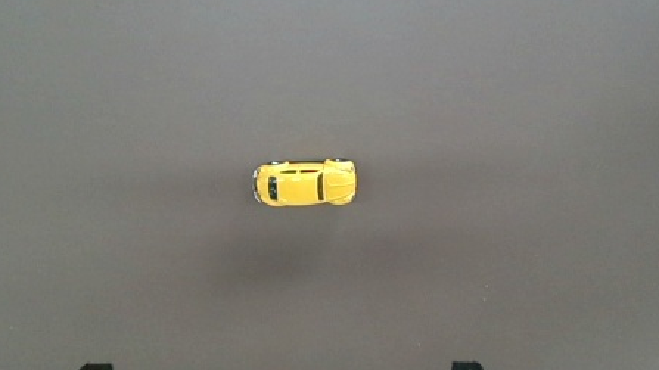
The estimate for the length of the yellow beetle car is 10.9 centimeters.
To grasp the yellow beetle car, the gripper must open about 4.7 centimeters.
